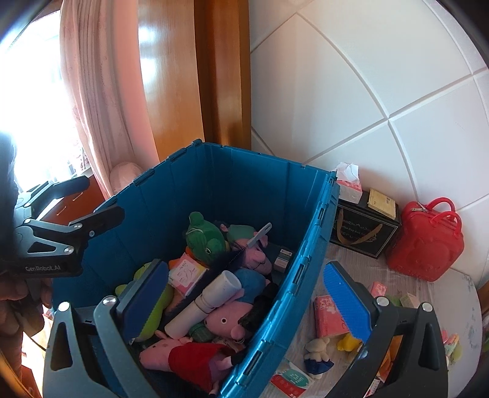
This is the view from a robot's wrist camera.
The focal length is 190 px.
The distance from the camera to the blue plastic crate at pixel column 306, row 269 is 21.8 centimetres.
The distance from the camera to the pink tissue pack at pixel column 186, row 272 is 39.8 centimetres.
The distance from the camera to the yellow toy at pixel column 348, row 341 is 31.5 centimetres.
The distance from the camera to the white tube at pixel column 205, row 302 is 35.5 centimetres.
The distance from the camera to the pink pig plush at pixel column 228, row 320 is 33.7 centimetres.
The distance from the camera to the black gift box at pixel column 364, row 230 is 50.5 centimetres.
